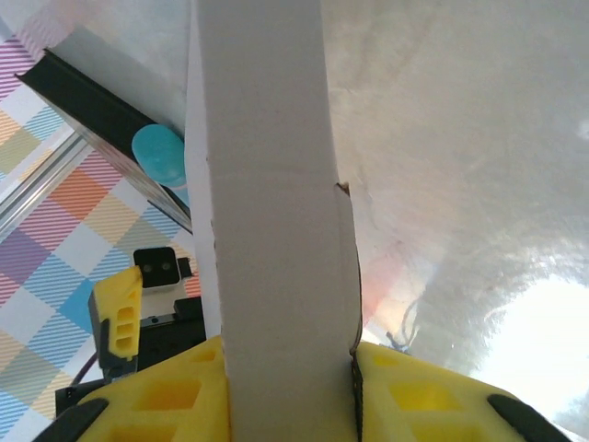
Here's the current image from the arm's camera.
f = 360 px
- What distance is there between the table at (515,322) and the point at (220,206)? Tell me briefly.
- It's about 0.213m.
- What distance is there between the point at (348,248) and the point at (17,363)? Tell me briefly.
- It's about 0.918m.
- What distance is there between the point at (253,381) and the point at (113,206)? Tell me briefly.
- It's about 0.844m.
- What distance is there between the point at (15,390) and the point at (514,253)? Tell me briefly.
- It's about 0.936m.
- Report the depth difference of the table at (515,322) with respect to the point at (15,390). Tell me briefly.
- Close to -0.520m.
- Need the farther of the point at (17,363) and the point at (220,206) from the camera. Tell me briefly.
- My answer is the point at (17,363).
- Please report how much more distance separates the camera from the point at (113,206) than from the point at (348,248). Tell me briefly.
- The gap is 0.734m.
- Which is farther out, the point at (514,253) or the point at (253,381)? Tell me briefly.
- The farther one is the point at (514,253).
